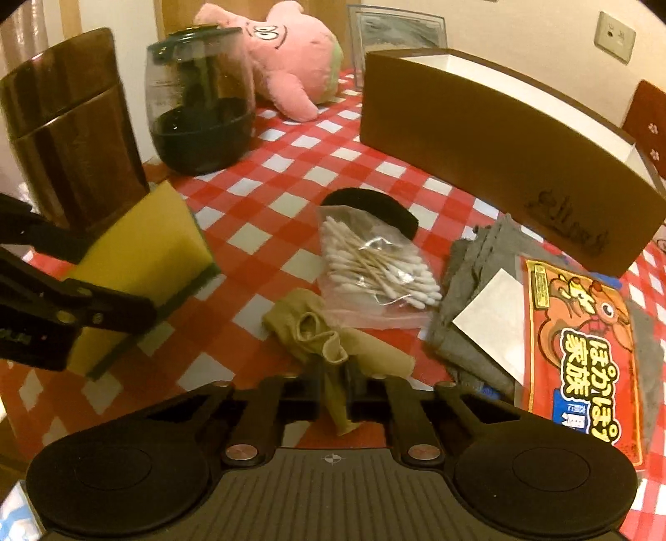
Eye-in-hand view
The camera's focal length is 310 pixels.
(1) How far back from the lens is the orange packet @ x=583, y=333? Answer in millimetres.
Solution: 143
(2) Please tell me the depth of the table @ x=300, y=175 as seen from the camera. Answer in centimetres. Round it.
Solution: 30
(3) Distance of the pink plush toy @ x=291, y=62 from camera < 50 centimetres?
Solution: Yes.
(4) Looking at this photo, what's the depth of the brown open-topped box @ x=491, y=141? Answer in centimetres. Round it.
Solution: 24
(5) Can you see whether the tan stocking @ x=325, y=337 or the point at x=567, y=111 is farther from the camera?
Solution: point at x=567, y=111
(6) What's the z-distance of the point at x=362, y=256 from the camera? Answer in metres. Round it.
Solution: 0.21
